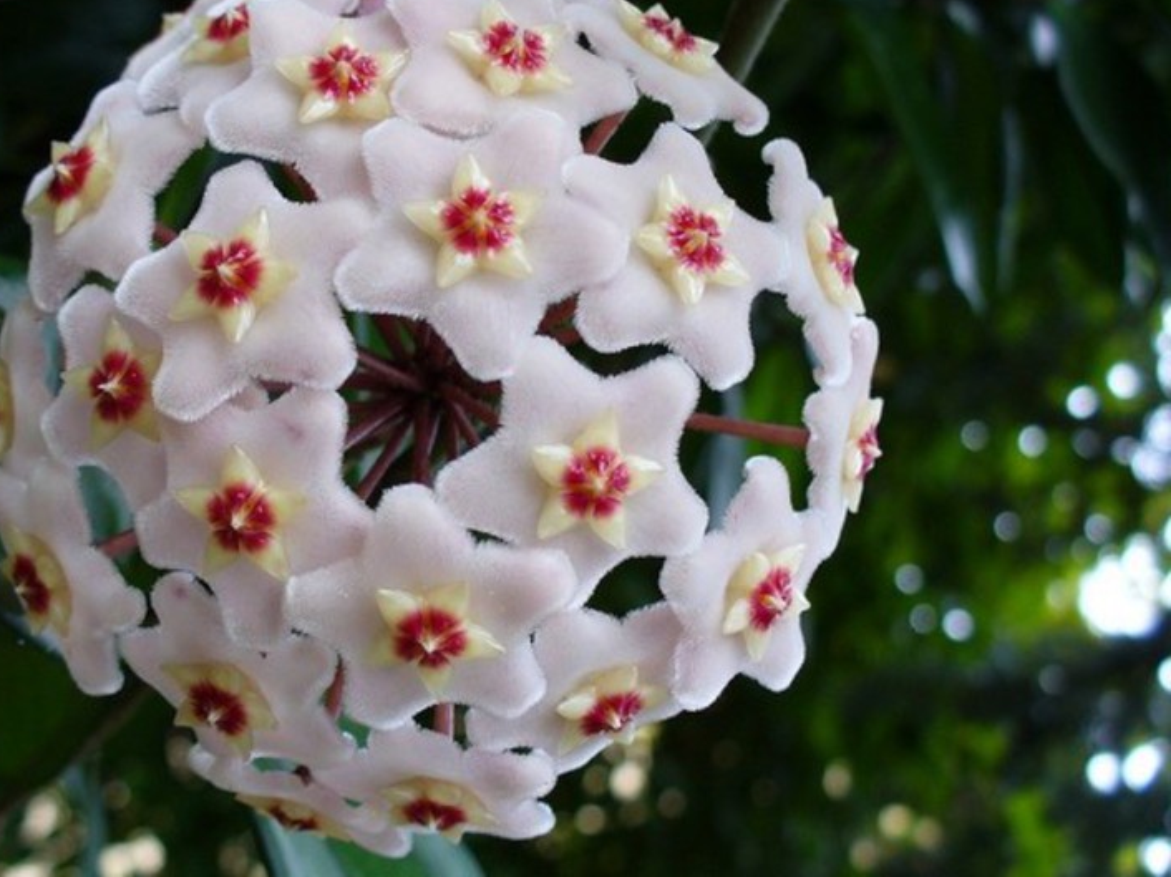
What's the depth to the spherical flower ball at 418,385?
17.9 centimeters.

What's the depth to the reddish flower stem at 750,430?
17.8 centimeters.

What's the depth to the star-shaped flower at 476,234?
16.4 centimeters.

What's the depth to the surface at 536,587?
16.3 centimeters.

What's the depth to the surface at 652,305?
16.7 centimeters.

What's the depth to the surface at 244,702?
17.0 centimeters.

